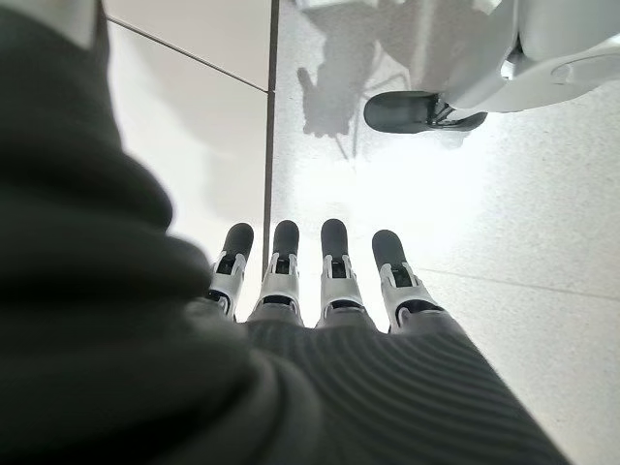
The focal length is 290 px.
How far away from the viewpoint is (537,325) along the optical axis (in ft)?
1.609

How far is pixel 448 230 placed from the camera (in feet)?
1.599

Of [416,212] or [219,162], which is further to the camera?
[416,212]

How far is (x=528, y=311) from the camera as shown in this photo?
489mm

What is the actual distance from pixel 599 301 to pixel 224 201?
2.043 ft

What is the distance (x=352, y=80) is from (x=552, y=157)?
330mm

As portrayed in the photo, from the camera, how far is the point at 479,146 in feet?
1.481

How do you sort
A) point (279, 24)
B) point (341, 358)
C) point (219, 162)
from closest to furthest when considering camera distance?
point (341, 358) < point (219, 162) < point (279, 24)

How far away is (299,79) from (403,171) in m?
0.235

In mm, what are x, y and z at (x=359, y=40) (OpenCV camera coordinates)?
(118, -304, 449)

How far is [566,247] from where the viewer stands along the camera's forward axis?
45.2cm

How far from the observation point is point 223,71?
320mm

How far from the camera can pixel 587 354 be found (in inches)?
18.81

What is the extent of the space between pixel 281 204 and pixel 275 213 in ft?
0.070

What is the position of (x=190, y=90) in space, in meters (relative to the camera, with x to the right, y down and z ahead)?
(-0.089, -0.136, 0.272)

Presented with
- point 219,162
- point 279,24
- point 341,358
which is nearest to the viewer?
point 341,358

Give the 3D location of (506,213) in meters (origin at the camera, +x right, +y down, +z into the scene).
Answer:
(0.361, -0.033, 0.463)

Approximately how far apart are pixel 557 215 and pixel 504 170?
110 millimetres

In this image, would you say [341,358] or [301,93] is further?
[301,93]

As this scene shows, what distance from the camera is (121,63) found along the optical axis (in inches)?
7.91

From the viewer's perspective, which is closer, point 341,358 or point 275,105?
point 341,358

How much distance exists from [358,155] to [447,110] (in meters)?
0.141

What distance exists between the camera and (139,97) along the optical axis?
0.719ft
